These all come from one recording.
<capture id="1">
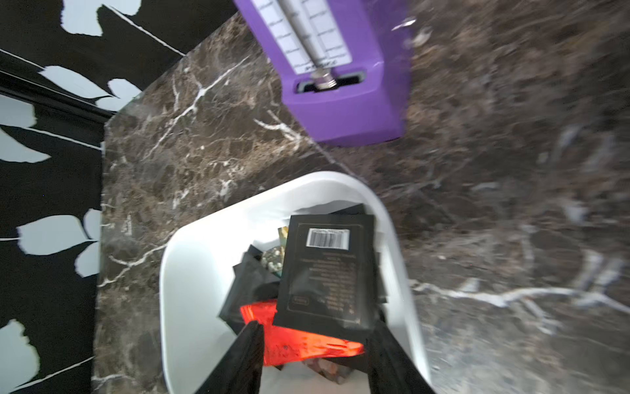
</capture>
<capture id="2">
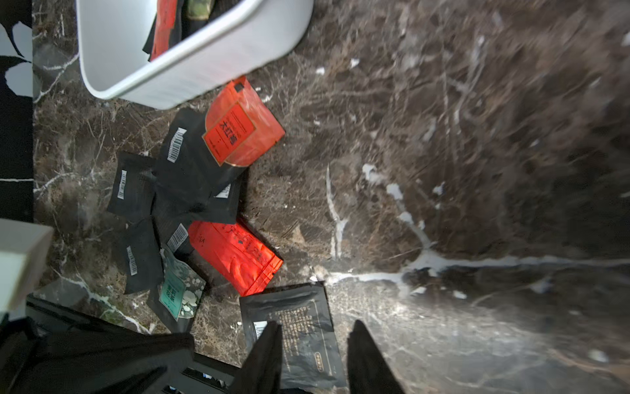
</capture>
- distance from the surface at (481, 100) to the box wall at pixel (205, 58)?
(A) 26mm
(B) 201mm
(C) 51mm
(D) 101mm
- B
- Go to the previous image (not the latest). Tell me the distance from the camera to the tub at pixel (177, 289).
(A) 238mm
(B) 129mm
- A
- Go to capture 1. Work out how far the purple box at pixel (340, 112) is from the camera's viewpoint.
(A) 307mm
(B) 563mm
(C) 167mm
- C
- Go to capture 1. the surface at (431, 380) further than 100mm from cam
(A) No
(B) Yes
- B
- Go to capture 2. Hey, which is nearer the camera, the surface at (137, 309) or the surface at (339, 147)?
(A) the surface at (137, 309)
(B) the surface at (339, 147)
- B
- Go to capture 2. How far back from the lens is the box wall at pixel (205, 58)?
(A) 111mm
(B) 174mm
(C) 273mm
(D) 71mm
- B
